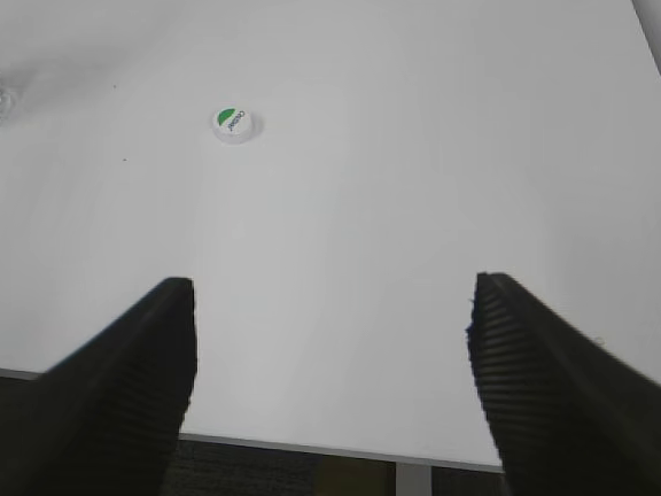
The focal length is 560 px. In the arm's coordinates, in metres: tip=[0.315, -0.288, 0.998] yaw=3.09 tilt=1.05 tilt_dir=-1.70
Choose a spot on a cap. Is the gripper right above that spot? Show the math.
Cap: pixel (234, 123)
Going straight down, the gripper lands at: (273, 493)
Gap right in the image ≈ -0.047 m
Gap up in the image ≈ 0.263 m
Image right, in the arm's axes = (cos(yaw), sin(yaw)) = (cos(3.09), sin(3.09)) = (-0.999, 0.052)
Image up, in the arm's axes = (-sin(yaw), cos(yaw)) = (-0.052, -0.999)
Move = gap right × image right + gap up × image up = -0.047 × (-0.999, 0.052) + 0.263 × (-0.052, -0.999) = (0.033, -0.265) m
Goal = tip + move = (0.315, -0.288) + (0.033, -0.265) = (0.348, -0.553) m
Distance to move = √(0.033² + (-0.265)²) = 0.267 m
Lined up (within 0.02 m)? 0.267 ≥ 0.02, so no
